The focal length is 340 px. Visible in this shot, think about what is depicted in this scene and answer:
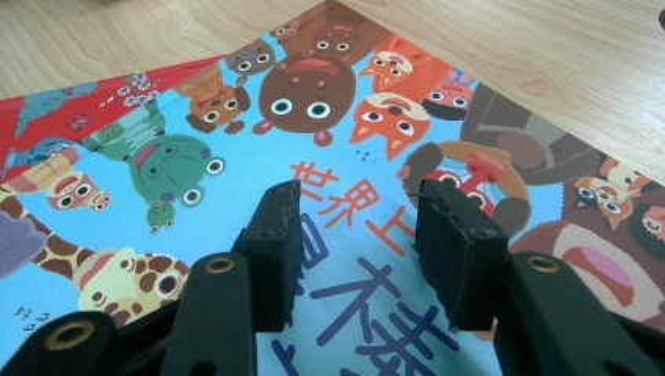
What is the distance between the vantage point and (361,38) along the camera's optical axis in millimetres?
164

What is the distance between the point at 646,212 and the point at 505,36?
12.6cm

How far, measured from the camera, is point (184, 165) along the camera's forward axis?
0.132m

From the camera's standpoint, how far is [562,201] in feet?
0.377

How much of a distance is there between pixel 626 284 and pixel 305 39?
0.157 m

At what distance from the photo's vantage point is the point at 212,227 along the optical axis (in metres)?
0.118

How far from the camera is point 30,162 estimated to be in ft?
0.494

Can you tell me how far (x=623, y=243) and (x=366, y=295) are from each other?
0.271 ft

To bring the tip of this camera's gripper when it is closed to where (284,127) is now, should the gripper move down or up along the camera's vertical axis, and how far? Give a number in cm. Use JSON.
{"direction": "up", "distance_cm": 3.1}

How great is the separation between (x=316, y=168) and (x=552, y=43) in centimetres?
16.1

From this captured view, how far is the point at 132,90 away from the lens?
173 mm

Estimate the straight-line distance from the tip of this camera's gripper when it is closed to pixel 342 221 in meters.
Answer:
0.008

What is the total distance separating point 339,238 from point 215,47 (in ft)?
0.507

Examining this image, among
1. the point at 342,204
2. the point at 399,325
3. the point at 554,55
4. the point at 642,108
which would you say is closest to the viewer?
the point at 399,325

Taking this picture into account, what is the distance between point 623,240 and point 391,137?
0.082 meters

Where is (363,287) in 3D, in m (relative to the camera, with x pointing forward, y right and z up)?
(0.104, 0.010, -0.031)

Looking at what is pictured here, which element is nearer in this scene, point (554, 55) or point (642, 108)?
point (642, 108)

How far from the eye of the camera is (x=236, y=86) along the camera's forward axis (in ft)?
0.499

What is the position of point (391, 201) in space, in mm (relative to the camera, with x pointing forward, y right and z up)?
(119, 21, -5)

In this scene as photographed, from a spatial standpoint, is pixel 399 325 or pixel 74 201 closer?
pixel 399 325

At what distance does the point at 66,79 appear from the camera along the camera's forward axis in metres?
0.198

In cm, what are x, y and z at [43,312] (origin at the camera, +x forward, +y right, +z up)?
(10.6, -9.0, -3.9)

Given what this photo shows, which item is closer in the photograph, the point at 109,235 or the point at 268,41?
the point at 109,235

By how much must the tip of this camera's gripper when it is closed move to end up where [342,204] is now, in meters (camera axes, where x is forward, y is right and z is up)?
(0.007, -0.005, 0.001)

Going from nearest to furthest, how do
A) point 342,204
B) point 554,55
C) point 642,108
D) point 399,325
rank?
point 399,325
point 342,204
point 642,108
point 554,55

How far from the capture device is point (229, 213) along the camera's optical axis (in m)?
0.120

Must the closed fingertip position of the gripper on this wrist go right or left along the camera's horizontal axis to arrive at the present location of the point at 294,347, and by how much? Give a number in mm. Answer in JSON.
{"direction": "left", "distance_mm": 20}
